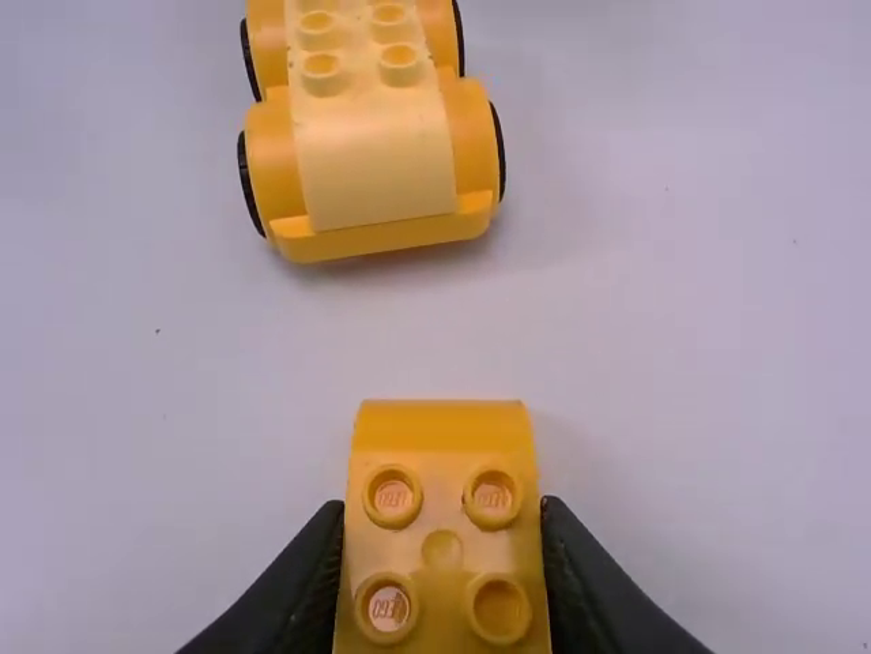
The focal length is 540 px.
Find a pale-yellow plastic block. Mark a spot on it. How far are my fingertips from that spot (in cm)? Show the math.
Where the fingertips would meet: at (441, 529), depth ≈ 9.5 cm
Pale-yellow plastic block: at (442, 575), depth ≈ 7.9 cm
Forward = object depth − fingertip depth = 7.9 − 9.5 = -1.6 cm
Right of the fingertips ≈ 0.0 cm
Down from the fingertips ≈ 0.1 cm
Distance = √(forward² + right² + down²) = √((-1.6)² + 0.0² + 0.1²) = 1.6 cm
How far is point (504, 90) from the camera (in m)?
0.171
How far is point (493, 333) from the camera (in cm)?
12.7
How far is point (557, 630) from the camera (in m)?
0.077
